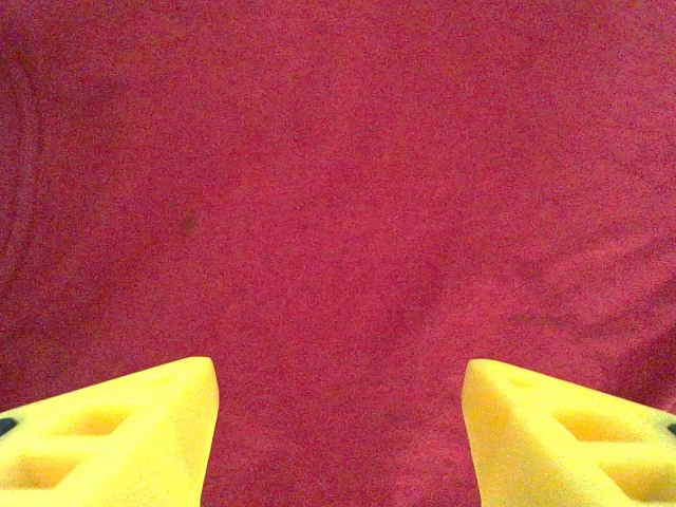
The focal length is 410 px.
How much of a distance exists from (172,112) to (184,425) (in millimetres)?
170

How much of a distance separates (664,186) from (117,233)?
0.321 meters

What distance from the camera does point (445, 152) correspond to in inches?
9.08

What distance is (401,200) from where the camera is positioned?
226 mm

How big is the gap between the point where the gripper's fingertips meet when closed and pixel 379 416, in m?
0.142

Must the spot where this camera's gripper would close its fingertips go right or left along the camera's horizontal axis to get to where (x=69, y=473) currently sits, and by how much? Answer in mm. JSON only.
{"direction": "left", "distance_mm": 40}

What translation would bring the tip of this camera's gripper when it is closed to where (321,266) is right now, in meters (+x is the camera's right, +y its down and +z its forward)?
(-0.009, -0.022, 0.123)

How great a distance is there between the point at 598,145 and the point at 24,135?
31.1cm

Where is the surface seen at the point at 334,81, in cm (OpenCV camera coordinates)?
(-0.1, -9.0, 21.8)

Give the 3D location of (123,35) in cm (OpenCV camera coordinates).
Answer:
(-10.4, -10.5, 19.9)

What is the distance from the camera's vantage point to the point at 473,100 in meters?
0.234

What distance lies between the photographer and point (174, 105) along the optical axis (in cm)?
20.3

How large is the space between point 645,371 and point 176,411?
11.12 inches

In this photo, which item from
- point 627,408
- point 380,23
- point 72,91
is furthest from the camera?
point 380,23

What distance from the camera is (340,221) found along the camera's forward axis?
22.0 cm

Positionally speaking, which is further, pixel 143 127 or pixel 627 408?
pixel 143 127

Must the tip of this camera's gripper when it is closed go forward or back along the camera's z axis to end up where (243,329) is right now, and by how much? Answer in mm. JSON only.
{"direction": "forward", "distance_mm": 116}

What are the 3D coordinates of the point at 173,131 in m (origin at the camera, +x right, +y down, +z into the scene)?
(-0.081, -0.059, 0.204)

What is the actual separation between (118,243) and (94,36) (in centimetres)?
10.0

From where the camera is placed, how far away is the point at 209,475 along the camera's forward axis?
20.8 centimetres

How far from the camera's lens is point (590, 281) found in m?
0.250

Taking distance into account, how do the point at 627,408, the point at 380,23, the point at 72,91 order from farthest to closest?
the point at 380,23, the point at 72,91, the point at 627,408

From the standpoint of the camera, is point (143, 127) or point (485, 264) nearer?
point (143, 127)

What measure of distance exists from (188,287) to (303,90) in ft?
0.385

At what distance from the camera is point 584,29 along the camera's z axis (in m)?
0.247

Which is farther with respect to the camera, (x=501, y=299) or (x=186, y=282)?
(x=501, y=299)

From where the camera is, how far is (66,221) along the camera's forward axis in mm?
194
